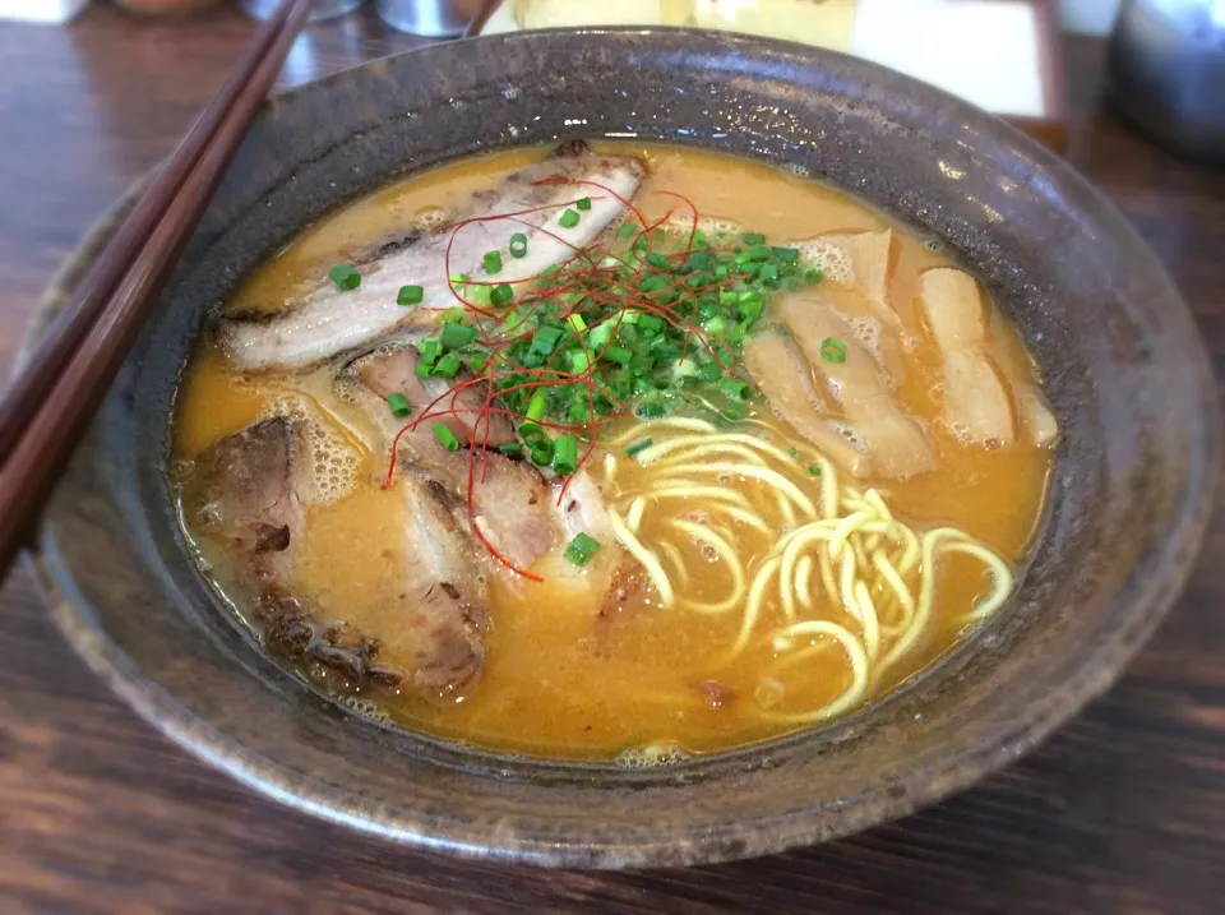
Q: What's the camera's distance to the sliced chashu pork @ (442, 259)? [m] No need to be exact.
A: 0.24 m
Q: Check the length of the sliced chashu pork @ (442, 259). [m] No need to be exact.
A: 0.09 m
